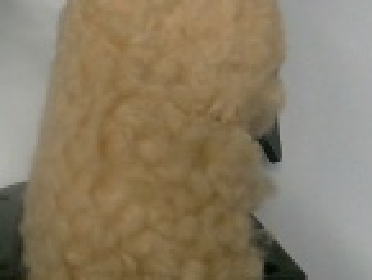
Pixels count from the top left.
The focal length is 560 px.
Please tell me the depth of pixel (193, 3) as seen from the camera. 8.0 centimeters
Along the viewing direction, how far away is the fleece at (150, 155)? 7.4 centimeters
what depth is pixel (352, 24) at 25.8 centimeters
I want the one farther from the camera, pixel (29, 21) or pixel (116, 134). pixel (29, 21)
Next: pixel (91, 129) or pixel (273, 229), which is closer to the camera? pixel (91, 129)
